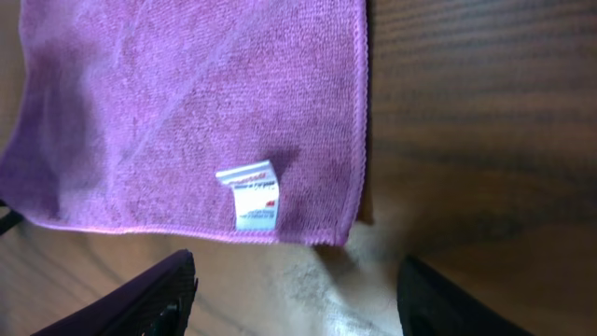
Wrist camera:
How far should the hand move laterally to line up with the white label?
Estimate: 20 millimetres to the left.
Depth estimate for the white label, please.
I'd estimate 130 millimetres.
